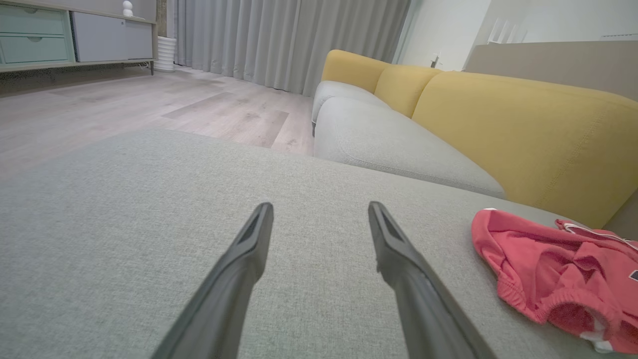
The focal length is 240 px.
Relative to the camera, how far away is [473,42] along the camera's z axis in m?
1.677

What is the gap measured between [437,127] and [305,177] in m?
1.213

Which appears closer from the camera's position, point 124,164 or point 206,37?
point 124,164

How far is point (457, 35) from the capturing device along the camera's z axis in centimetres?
191.5

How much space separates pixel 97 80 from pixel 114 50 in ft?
0.948

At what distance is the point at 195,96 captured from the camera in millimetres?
2165

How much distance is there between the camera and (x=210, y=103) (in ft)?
6.728

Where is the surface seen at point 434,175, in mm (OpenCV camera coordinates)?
(331, -42, 693)

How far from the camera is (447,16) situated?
2124mm

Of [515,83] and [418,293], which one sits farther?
[515,83]

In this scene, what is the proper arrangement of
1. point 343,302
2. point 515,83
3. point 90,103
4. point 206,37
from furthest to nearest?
point 206,37, point 90,103, point 515,83, point 343,302

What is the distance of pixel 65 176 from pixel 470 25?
2.392 metres

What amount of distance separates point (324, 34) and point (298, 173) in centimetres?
363.8

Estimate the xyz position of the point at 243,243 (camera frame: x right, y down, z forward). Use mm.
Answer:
(-26, 18, 82)

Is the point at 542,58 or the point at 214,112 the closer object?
the point at 542,58

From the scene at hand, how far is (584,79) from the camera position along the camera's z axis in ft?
2.929

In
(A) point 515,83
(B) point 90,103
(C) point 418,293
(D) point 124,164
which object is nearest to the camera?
(C) point 418,293

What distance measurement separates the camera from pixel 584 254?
0.246 metres

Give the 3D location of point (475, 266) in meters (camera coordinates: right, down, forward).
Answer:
(0.180, 0.087, 0.276)

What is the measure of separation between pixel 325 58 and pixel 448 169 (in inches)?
130.17

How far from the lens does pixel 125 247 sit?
7.98 inches

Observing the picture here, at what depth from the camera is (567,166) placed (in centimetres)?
65.1

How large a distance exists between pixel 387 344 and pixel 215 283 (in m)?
0.171
